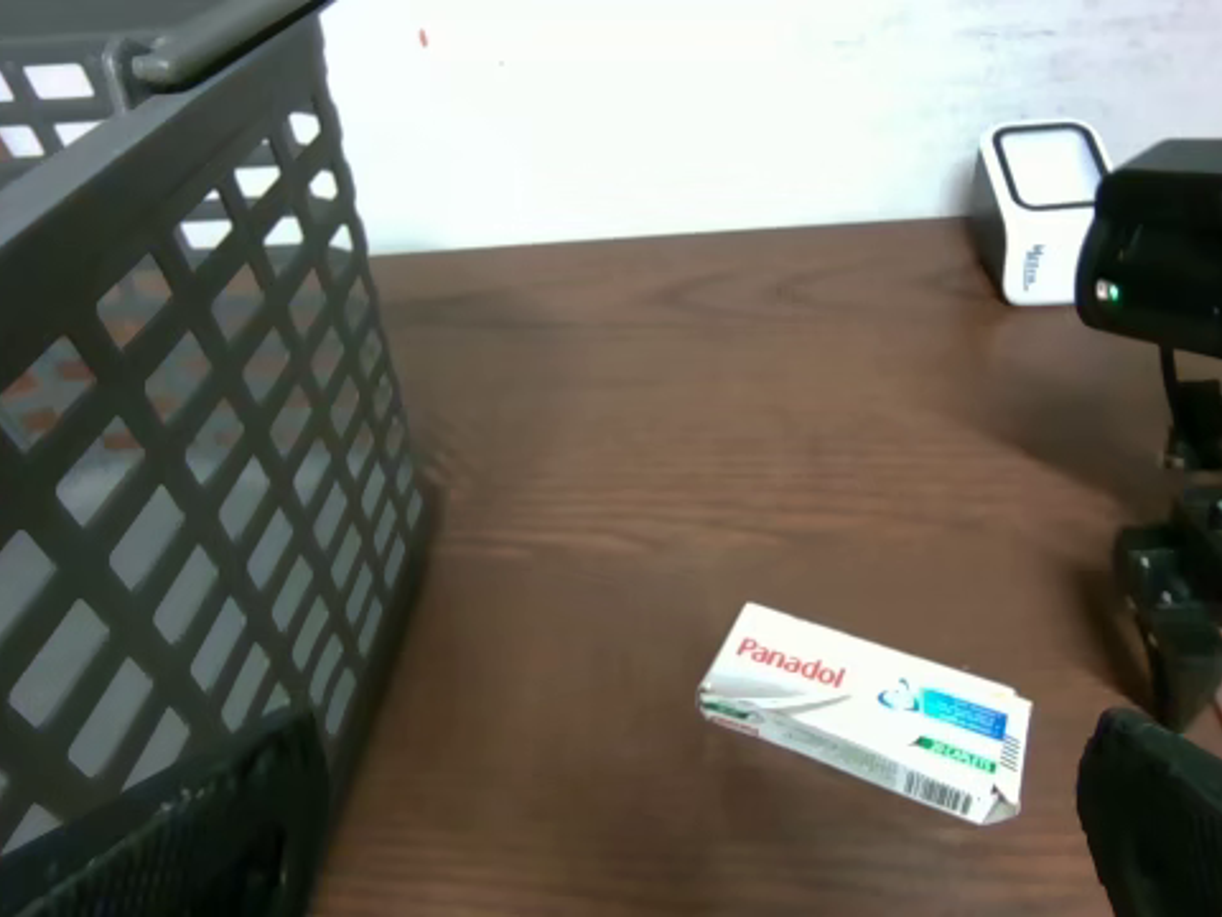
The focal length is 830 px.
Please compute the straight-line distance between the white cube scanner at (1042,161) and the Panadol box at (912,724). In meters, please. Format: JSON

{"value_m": 0.414}

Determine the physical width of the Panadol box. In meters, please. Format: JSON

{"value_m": 0.053}

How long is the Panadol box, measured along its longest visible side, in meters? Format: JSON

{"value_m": 0.127}

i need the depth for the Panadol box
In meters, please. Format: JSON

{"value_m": 0.327}

